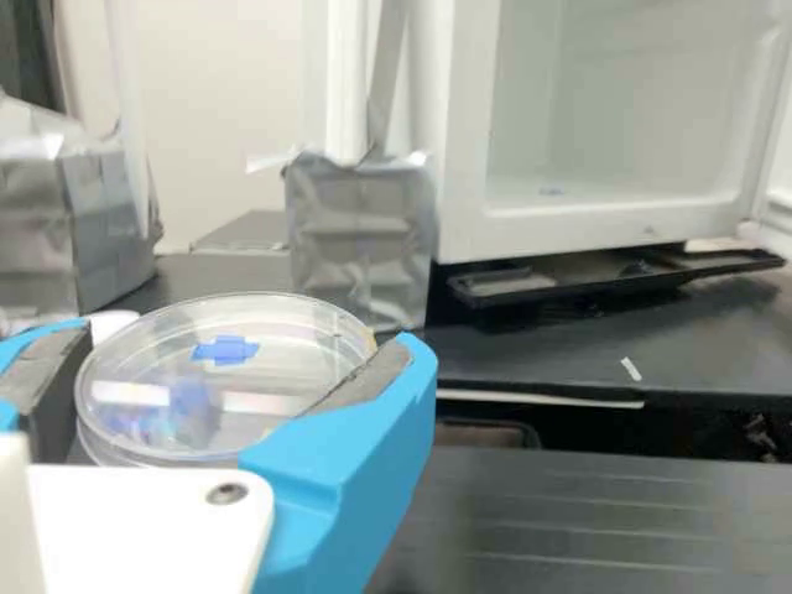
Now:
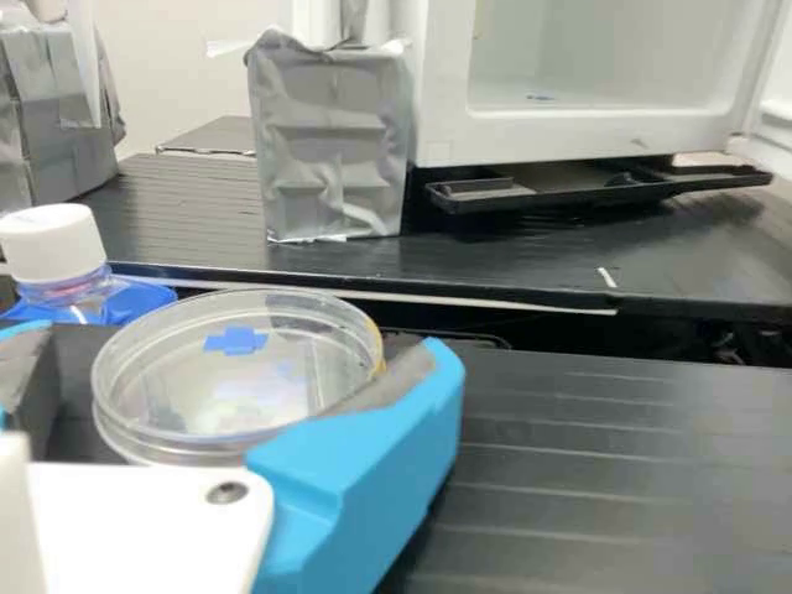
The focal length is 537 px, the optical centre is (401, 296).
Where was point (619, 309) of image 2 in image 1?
[645, 402]
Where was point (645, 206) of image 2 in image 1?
[662, 292]
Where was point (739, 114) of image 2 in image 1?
[746, 201]
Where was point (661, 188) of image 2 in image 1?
[676, 276]
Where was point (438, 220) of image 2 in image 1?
[461, 314]
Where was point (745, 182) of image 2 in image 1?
[759, 266]
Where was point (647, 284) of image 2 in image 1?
[671, 374]
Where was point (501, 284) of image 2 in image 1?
[526, 377]
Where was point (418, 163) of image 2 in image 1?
[441, 260]
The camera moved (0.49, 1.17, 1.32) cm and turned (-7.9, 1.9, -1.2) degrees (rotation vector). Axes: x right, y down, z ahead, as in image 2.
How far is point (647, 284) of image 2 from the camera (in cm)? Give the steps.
Same point in image 1: (671, 374)
Lens distortion: small
With the camera's turn undone = (671, 374) rotated by (7.9, -1.9, 1.2) degrees = (645, 304)
Shift in y = 304 - 284 = 20 px
Pixels from centre = 304 - 296 = 8 px
Depth = (focal length · move down - pixels from centre · move ahead) / shift = (537 · 1.17 - 8 · 1.32) / 20 = (628.29 - 10.56) / 20 = 617.73 / 20 = 30.9 cm
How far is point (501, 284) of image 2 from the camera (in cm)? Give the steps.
Same point in image 1: (526, 377)
Lens distortion: small
With the camera's turn undone = (526, 377) rotated by (7.9, -1.9, 1.2) degrees = (505, 304)
Shift in y = 304 - 284 = 20 px
Pixels from centre = 304 - 296 = 8 px
Depth = (focal length · move down - pixels from centre · move ahead) / shift = (537 · 1.17 - 8 · 1.32) / 20 = (628.29 - 10.56) / 20 = 617.73 / 20 = 30.9 cm
